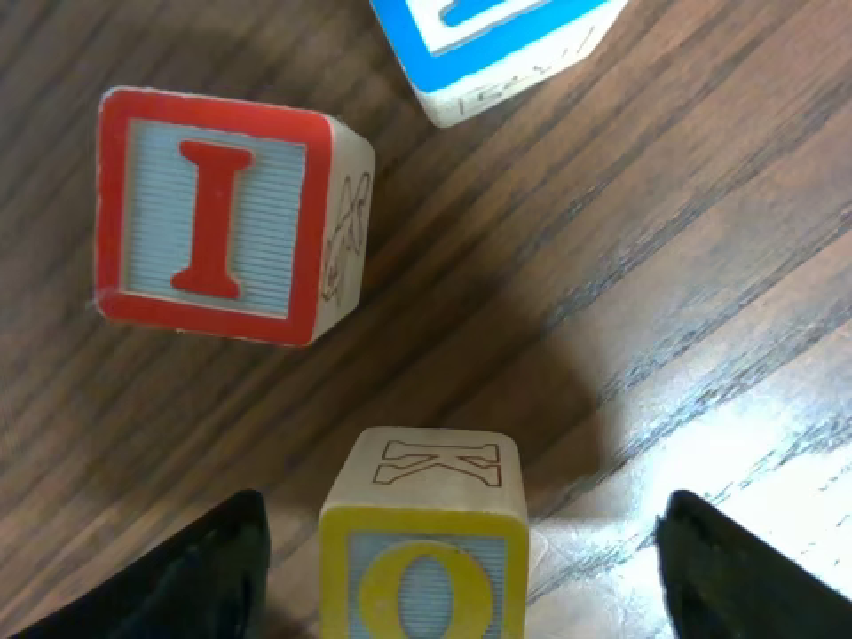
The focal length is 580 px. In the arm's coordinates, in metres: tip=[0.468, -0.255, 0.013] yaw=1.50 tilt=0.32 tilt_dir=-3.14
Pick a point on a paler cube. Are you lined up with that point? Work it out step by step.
Paler cube: at (480, 47)
Where the gripper would land: (453, 524)
Gap right in the image ≈ 0.004 m
Gap up in the image ≈ 0.069 m
Image right, in the arm's axes = (cos(yaw), sin(yaw)) = (cos(1.50), sin(1.50)) = (0.071, 0.997)
Image up, in the arm's axes = (-sin(yaw), cos(yaw)) = (-0.997, 0.071)
Move = gap right × image right + gap up × image up = 0.004 × (0.071, 0.997) + 0.069 × (-0.997, 0.071) = (-0.069, 0.009) m
Target = tip + move = (0.468, -0.255) + (-0.069, 0.009) = (0.399, -0.246) m
Length of the move = √((-0.069)² + 0.009²) = 0.070 m
Lined up (within 0.02 m)? 0.070 ≥ 0.02, so no
